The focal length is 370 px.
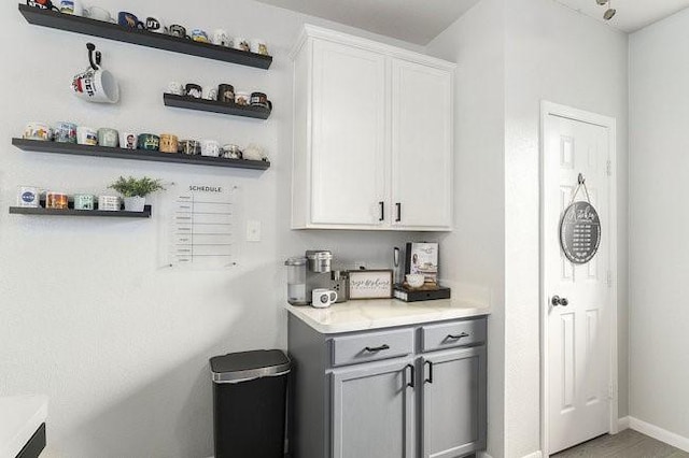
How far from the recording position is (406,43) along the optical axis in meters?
2.73

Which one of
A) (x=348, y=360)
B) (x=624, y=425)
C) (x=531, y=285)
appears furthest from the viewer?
(x=624, y=425)

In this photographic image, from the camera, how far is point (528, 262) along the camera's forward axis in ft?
7.11

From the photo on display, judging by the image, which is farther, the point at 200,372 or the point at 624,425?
the point at 624,425

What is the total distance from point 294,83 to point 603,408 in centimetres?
297

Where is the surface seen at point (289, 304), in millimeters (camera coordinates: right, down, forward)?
(-341, 466, 2250)

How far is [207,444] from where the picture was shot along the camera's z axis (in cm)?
210

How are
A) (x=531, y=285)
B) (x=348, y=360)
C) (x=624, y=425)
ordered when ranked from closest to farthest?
(x=348, y=360) < (x=531, y=285) < (x=624, y=425)

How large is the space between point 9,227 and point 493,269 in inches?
99.2

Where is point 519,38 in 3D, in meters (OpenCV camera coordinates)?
(1.03, -1.13, 2.16)

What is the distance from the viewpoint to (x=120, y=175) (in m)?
1.93

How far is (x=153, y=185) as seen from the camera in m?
1.92

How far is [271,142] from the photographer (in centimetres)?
228

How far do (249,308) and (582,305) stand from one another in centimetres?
215

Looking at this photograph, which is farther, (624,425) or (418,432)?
(624,425)

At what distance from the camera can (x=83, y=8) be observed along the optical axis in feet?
6.07

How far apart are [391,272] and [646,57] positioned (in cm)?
235

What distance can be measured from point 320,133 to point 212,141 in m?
0.60

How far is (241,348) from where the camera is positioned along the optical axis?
2.19 meters

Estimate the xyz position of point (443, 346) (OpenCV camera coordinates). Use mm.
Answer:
(545, 653, 2027)

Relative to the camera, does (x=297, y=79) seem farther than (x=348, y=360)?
Yes

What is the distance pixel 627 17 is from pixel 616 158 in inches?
36.7

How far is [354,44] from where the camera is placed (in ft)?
6.98
